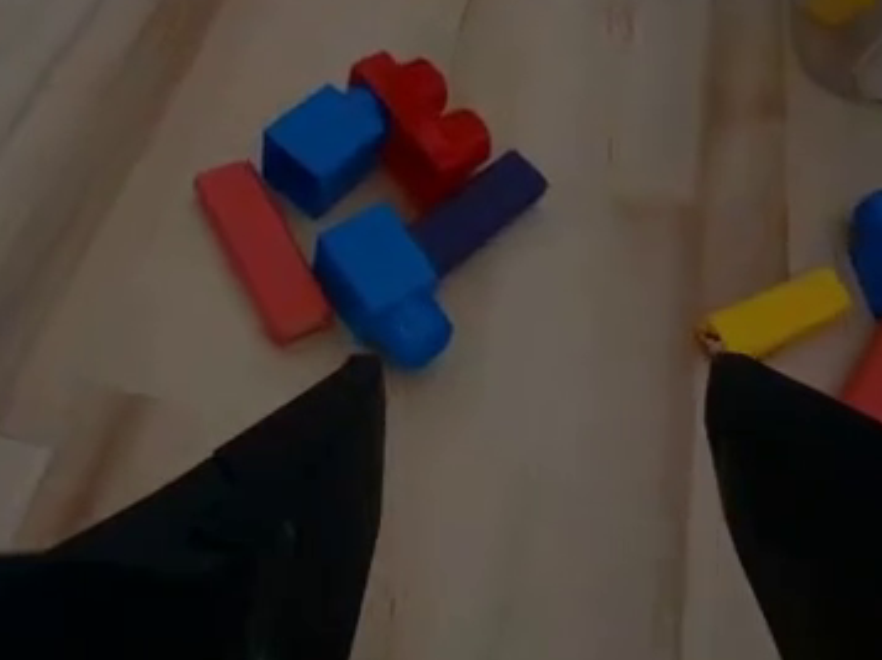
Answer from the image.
- Cutting a strip off one side of this photo to lose the yellow block at [772, 317] but keep the red block at [245, 218], which side should I cut, left or right?
- right
- Scanning this photo from bottom to top, which do you reach first, the yellow block at [772, 317] or the blue block at [327, 132]?
- the yellow block
- In the camera image, does the yellow block at [772, 317] fail to be on the gripper's left?
- yes
